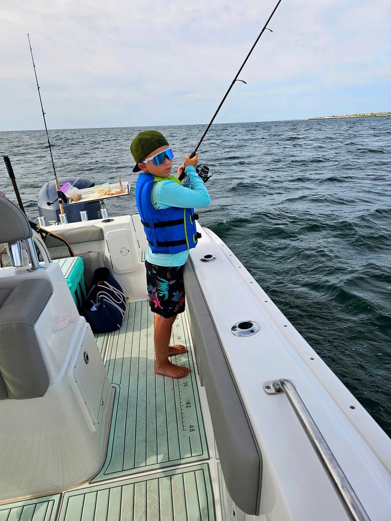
Is the green baseball cap at (146,145) at less than 0.9 m from the camera? True or false? Answer: False
distance from camera to the teal cooler at (74,278)? Answer: 2.3 m
Depth estimate for the navy blue bag at (105,302), please. Answer: 2.5 m
